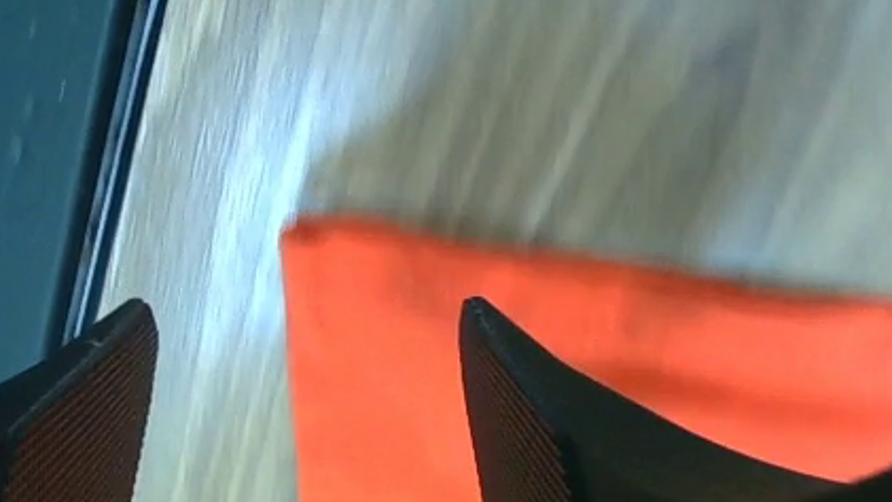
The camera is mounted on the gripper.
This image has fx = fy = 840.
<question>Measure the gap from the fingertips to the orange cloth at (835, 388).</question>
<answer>106 millimetres</answer>
